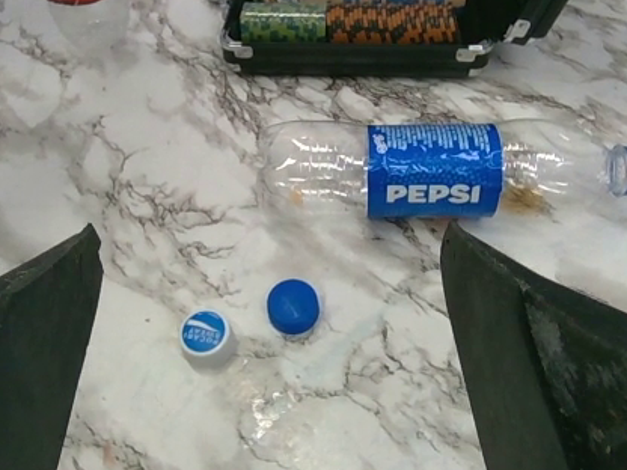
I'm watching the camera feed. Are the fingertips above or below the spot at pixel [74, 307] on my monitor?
Above

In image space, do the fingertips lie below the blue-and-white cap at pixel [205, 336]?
No

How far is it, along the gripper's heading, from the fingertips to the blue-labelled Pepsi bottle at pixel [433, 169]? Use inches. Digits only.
5.4

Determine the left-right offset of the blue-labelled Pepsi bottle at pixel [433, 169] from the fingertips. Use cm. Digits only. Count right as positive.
8.7

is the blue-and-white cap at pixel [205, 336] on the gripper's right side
No

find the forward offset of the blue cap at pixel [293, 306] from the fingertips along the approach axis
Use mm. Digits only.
76

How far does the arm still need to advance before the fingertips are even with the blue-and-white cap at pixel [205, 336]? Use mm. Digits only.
59

